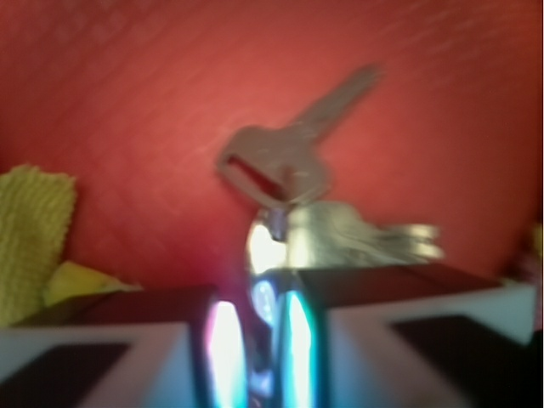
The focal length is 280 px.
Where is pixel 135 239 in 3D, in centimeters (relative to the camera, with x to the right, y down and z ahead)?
(-3.2, 0.8, 7.3)

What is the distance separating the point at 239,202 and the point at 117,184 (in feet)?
0.107

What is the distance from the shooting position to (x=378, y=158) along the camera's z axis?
7.9cm

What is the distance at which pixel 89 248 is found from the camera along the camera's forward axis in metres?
0.073

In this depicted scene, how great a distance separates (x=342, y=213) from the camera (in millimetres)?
75

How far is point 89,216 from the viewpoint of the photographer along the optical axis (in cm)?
7.3

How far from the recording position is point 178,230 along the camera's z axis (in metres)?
0.074

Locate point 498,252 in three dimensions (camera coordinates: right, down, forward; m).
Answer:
(0.075, 0.014, 0.081)

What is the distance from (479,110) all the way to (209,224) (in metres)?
0.090

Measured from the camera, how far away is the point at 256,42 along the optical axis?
3.05 inches

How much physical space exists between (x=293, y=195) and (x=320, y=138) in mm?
21

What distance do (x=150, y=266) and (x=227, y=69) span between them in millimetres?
58

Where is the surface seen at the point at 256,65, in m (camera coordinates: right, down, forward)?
(-0.001, -0.040, 0.077)

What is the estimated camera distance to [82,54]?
2.89 inches

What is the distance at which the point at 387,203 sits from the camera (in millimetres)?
79

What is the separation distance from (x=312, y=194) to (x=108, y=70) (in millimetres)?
64

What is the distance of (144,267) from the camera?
74 mm

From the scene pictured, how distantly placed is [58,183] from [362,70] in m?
0.087
